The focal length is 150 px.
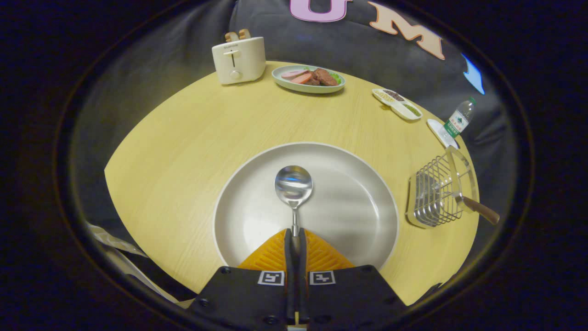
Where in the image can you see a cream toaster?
(238, 59)

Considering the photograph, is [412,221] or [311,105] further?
[311,105]

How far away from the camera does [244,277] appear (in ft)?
0.189

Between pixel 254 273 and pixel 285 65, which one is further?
pixel 285 65

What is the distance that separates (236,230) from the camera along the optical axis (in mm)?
149

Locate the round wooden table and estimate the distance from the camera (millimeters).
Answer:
(183, 138), 236 millimeters

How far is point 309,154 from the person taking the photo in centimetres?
20.4

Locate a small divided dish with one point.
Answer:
[397,103]

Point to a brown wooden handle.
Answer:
[481,210]

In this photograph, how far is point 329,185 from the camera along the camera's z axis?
0.630 ft

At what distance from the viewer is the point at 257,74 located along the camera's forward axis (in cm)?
32.6

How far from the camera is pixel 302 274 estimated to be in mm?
70

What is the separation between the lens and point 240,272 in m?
0.062

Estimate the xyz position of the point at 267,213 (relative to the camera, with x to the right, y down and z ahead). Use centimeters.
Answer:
(-3.4, 5.6, 16.8)

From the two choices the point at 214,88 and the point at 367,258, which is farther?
the point at 214,88

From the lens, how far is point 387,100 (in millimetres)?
325

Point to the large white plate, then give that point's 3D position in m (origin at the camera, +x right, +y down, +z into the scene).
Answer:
(349, 193), at (0.069, 0.033, 0.187)

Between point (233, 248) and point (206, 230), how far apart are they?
5.6cm

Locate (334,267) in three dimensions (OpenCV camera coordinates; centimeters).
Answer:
(2.4, 7.1, 7.6)

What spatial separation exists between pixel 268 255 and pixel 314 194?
0.109 meters

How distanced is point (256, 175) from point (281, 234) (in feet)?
0.296

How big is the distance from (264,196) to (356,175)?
12.6 centimetres

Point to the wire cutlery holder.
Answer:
[436,193]
